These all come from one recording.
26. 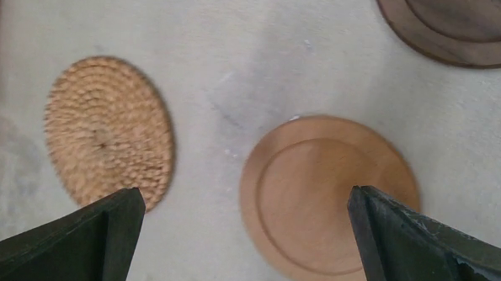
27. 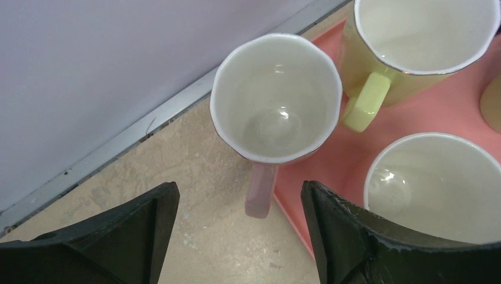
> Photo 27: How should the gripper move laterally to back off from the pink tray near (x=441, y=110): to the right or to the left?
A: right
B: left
B
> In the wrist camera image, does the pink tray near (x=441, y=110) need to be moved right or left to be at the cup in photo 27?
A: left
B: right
A
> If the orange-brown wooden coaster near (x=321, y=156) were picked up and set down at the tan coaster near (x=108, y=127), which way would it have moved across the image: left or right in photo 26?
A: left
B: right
A
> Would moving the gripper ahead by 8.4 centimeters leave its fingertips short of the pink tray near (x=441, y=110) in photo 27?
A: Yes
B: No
A
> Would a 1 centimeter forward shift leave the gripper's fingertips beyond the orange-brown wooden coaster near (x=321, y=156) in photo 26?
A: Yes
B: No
B
